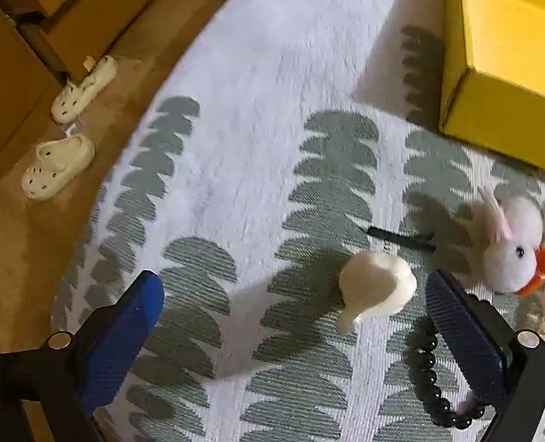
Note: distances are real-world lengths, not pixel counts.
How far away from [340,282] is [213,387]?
0.08 m

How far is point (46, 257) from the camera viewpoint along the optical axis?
68.8cm

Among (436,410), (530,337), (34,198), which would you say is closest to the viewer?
(530,337)

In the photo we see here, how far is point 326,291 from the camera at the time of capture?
0.16 m

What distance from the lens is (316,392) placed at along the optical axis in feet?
0.47

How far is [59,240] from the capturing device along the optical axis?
2.281 feet

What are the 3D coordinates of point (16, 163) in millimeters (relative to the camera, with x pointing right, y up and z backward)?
(-775, 143, -758)

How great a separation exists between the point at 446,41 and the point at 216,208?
0.662 feet

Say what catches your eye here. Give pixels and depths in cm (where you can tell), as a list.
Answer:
- cream charm (375, 288): 13.4 cm
- black bead bracelet (427, 372)

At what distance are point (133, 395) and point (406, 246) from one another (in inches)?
6.63

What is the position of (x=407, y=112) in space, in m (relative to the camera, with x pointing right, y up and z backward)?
(0.086, 0.068, -0.189)

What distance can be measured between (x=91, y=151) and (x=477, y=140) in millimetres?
825

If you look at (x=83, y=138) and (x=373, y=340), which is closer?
(x=373, y=340)

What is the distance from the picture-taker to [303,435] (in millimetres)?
136

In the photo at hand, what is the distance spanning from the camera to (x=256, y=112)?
0.681 ft

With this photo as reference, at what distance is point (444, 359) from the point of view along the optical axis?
0.15 metres

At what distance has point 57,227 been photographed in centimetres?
70.5

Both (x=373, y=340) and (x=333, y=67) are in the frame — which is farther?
(x=333, y=67)
